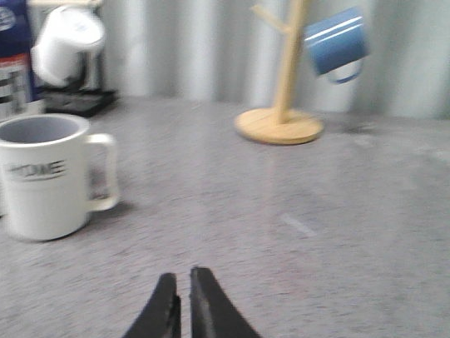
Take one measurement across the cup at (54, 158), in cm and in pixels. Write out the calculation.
Real size: about 11.2 cm
Opposite edges: (45, 114), (71, 232)
Size in the image = sqrt((71 - 45)^2 + (232 - 114)^2) = 121 px
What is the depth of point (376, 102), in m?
0.689
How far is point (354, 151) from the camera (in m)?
0.548
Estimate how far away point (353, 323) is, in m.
0.279
